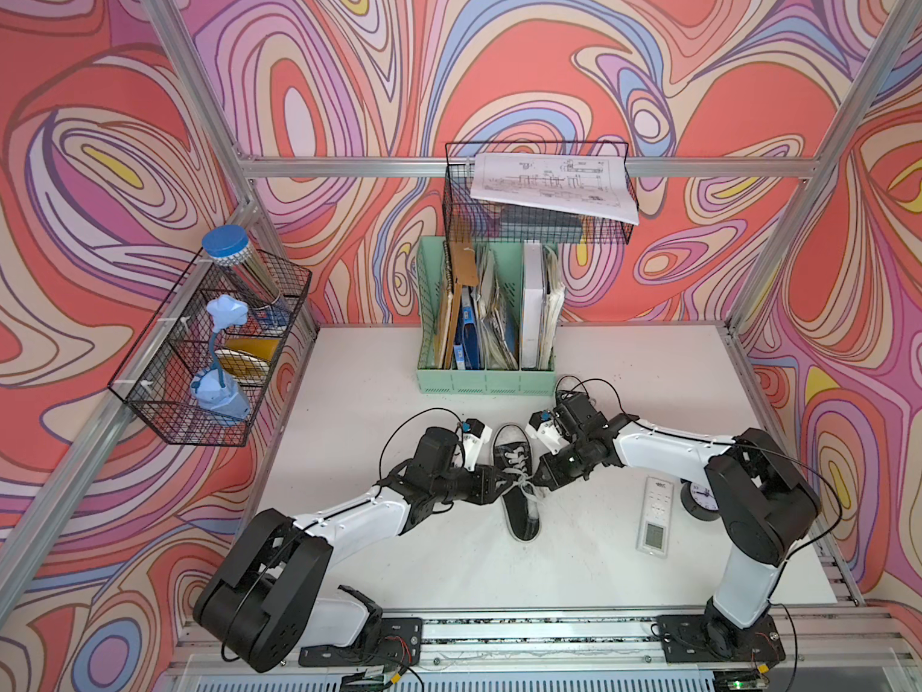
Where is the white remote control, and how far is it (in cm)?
(653, 526), 85.9 cm
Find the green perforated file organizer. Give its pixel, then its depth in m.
(430, 380), 1.040 m
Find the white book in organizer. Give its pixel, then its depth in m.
(529, 359), 1.098 m
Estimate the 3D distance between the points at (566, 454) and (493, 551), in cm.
24.1
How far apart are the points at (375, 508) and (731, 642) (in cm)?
55.7
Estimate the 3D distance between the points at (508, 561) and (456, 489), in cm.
20.2
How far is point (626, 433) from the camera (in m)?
0.665
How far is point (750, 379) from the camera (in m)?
1.161
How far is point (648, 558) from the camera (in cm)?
84.0
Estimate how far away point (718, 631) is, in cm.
65.2
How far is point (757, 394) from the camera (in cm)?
113.8
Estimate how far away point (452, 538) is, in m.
0.875
